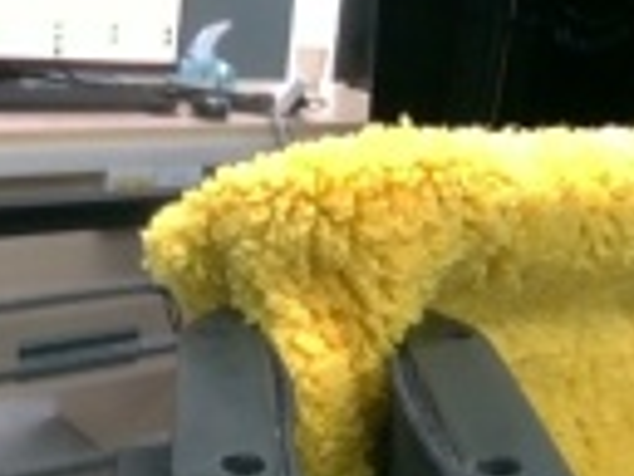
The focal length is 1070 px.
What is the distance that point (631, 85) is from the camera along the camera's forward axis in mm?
1534

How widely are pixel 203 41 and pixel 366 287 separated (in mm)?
1908

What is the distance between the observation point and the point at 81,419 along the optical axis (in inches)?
85.41

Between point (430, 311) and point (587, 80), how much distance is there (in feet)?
5.000

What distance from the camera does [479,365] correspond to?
96 mm

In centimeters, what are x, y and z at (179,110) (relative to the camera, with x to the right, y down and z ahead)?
(-23.0, -20.8, 176.7)

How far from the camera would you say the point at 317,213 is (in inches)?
4.15

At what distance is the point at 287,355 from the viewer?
10.2cm

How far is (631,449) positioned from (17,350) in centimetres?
152.4

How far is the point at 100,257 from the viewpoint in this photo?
1.638m

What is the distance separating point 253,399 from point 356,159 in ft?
0.099

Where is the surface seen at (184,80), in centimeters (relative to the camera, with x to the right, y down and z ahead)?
(-24.3, -28.0, 194.0)

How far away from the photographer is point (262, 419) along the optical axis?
88 millimetres

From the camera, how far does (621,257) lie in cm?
13.5

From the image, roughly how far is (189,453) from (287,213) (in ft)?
0.101

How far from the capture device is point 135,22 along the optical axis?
1876mm

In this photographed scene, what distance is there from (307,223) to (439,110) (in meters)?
1.490

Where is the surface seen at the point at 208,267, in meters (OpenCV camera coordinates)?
(-0.011, 0.003, 0.111)
